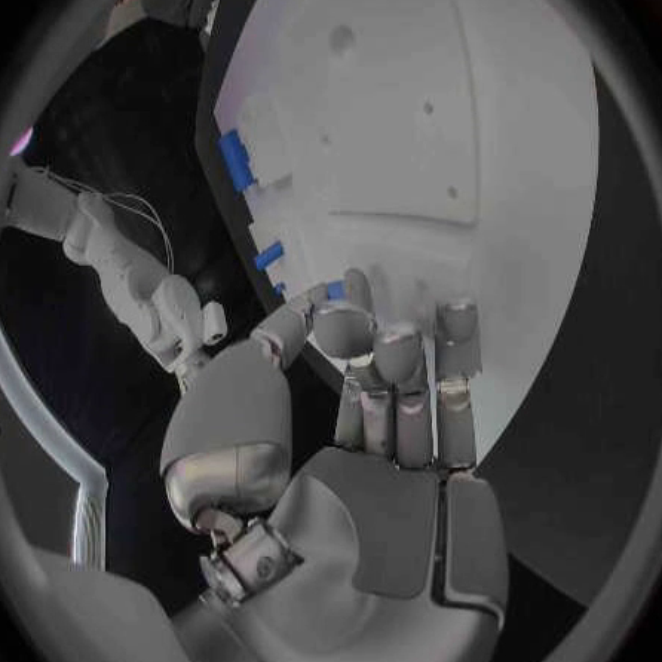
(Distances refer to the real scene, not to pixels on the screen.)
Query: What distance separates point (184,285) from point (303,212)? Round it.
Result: 22 cm.
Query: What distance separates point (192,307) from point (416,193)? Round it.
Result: 31 cm.
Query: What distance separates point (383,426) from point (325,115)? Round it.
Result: 15 cm.
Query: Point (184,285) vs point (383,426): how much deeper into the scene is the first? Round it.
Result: 18 cm.
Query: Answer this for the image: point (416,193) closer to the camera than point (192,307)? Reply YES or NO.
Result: YES.
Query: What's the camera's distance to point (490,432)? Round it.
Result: 13 cm.
